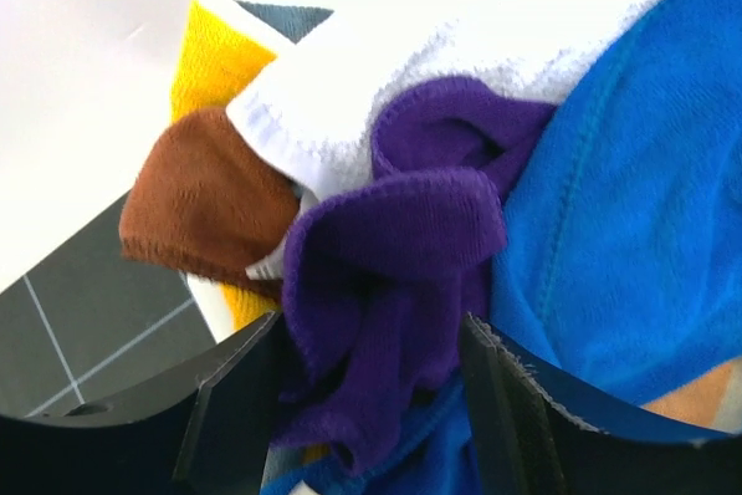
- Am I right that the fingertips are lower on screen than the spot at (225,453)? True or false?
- false
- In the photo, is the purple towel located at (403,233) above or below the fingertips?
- above
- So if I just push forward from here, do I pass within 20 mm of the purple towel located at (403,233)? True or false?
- false
